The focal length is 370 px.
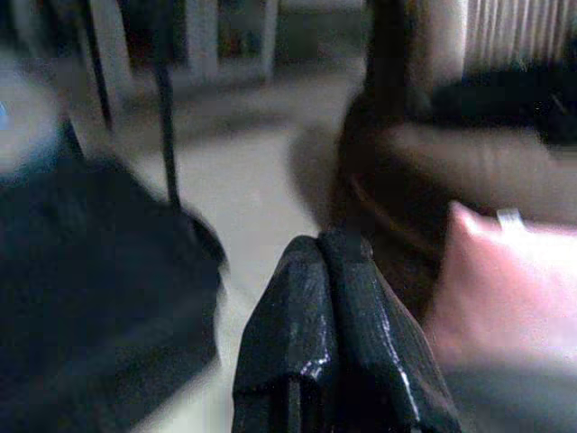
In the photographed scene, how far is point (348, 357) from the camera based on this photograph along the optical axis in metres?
0.06

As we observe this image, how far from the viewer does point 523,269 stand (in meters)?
0.53

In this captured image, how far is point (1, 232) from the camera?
0.56 metres

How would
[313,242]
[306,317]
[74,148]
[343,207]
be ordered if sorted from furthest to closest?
1. [343,207]
2. [74,148]
3. [313,242]
4. [306,317]

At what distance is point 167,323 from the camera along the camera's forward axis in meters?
0.46

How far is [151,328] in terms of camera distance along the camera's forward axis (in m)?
0.45

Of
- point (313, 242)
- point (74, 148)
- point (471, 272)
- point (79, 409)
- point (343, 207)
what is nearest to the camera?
point (313, 242)

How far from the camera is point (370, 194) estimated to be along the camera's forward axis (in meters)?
0.77

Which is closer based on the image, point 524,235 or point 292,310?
point 292,310

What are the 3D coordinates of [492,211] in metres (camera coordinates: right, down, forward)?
(0.317, -0.007, 0.575)

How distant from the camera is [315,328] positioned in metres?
0.06

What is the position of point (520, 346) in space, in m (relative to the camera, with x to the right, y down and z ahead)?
(0.345, 0.196, 0.548)

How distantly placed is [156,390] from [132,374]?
84mm

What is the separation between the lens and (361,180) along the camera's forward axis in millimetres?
793

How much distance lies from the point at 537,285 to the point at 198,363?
0.53 metres

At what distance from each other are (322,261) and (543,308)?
23.34 inches

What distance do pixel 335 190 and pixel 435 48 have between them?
40.0 centimetres

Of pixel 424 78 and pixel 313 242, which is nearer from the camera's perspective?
pixel 313 242

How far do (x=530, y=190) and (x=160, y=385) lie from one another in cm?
62.9

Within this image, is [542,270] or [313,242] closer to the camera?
[313,242]

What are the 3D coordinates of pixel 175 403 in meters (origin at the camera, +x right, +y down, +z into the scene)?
(-0.191, 0.309, 0.602)

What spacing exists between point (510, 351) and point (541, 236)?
7.06 inches

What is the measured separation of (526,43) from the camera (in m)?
0.81
